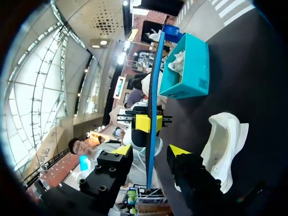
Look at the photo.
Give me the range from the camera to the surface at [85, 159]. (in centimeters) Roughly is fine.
111 centimeters
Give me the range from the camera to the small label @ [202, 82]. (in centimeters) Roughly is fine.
34 centimeters
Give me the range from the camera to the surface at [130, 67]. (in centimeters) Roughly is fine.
630 centimeters
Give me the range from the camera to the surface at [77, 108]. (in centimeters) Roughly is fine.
484 centimeters
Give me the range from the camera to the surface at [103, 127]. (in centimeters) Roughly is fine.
707 centimeters
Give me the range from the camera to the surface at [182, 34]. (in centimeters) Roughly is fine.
219 centimeters
